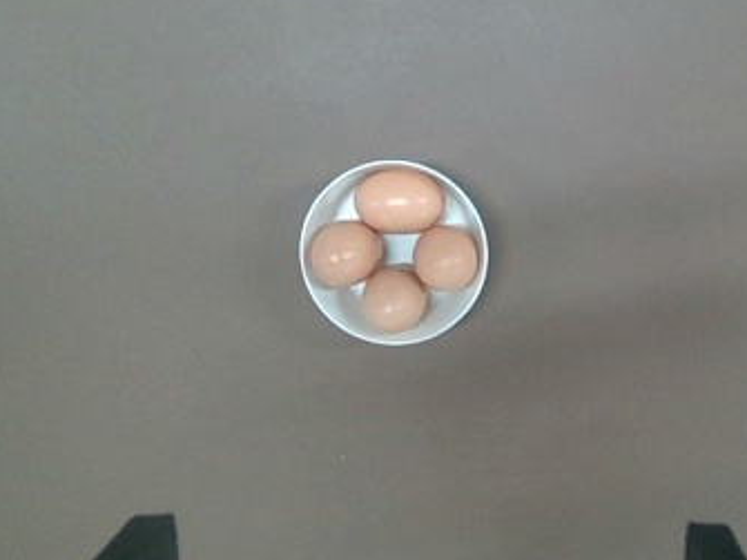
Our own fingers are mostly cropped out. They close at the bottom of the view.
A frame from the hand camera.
After a 0.2 m push forward along its pointing axis, is the end effector still shy of the egg at x=398, y=199? (yes/no) Yes
Does the robot need to move its hand up or down, as its camera sees things, to point at the egg at x=398, y=199? up
Is the fingertip distance to the bowl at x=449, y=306 shorter than 0.2 m? (yes/no) No
Lateral offset, tool tip to the egg at x=398, y=199? Use m. left: 0.047
